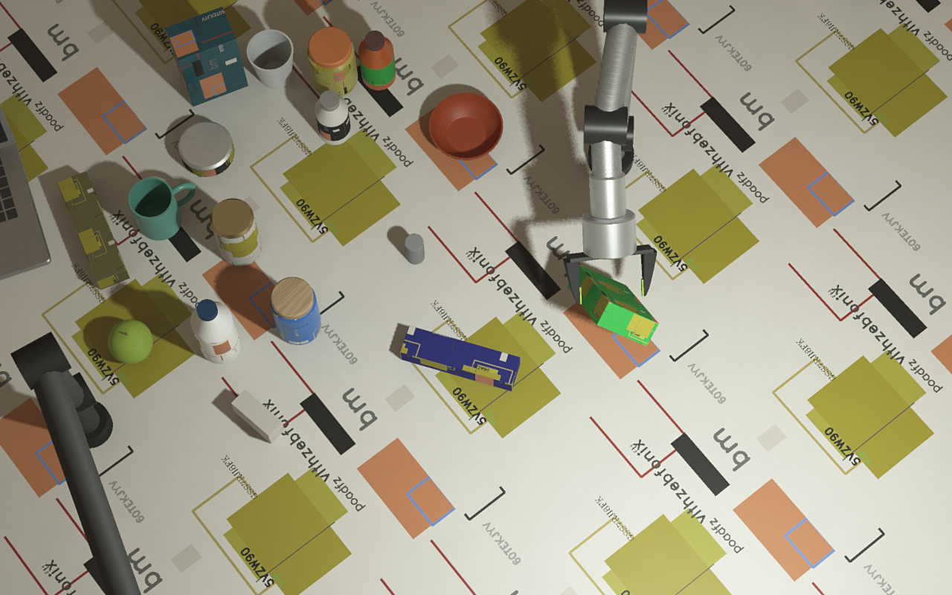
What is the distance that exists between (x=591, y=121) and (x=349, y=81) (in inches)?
21.46

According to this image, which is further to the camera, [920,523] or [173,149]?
[173,149]

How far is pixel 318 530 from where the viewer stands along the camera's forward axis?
303.0 cm

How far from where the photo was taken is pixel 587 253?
2.915m

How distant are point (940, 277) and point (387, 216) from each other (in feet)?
2.832

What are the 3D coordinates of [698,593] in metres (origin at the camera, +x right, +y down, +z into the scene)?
(0.325, 0.433, 2.990)

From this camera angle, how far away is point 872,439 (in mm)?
3068

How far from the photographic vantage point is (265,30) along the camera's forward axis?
3.226m

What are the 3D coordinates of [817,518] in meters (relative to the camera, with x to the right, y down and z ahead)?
(0.505, 0.328, 3.027)

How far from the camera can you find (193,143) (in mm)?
3214

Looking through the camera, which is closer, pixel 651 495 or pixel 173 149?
pixel 651 495

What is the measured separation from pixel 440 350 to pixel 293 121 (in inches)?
18.40

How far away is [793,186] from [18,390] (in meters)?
1.241

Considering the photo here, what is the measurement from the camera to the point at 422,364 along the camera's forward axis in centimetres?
310.8

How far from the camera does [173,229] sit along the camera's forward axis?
3182mm

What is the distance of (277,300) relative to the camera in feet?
9.916

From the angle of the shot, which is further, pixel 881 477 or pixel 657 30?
pixel 657 30
